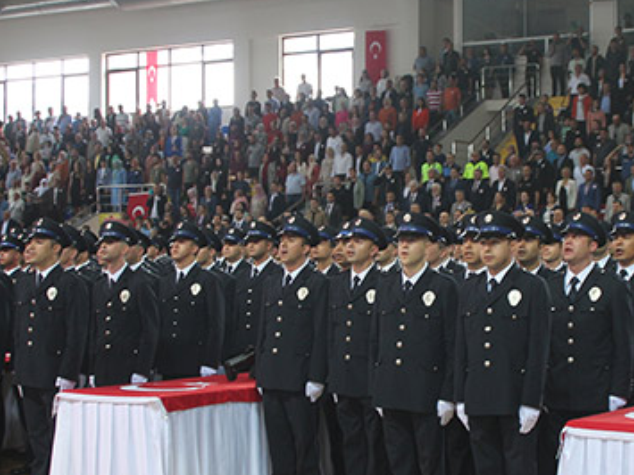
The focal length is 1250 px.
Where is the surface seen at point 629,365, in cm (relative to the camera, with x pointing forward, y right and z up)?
(703, 180, -73)

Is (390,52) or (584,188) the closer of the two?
(584,188)

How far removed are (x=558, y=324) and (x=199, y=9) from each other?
24312 millimetres

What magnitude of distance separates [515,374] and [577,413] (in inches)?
32.2

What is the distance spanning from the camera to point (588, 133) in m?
19.8

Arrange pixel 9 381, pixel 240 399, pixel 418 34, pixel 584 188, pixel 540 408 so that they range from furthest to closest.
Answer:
pixel 418 34 → pixel 584 188 → pixel 9 381 → pixel 240 399 → pixel 540 408

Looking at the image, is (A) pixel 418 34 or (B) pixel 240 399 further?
(A) pixel 418 34

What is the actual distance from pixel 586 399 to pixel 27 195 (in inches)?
836

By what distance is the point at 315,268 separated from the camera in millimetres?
8439

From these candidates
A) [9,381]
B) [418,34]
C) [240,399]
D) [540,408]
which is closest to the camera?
[540,408]

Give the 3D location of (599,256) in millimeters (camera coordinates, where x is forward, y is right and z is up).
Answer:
(7514, 1726, -113)

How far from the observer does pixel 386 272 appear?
25.6 ft

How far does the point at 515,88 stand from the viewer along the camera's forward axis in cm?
2476

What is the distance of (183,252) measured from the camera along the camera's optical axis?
9.40 meters

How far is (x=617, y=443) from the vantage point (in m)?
6.12

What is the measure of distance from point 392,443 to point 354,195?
1371 cm

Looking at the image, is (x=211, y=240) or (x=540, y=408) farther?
(x=211, y=240)

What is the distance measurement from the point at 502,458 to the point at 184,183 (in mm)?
18726

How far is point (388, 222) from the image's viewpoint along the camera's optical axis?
18687 millimetres

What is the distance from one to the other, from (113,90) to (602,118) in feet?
53.2

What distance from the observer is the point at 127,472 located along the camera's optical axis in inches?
311

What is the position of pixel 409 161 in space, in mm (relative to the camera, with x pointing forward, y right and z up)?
(22211, 1656, 1354)

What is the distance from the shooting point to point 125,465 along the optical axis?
26.0ft
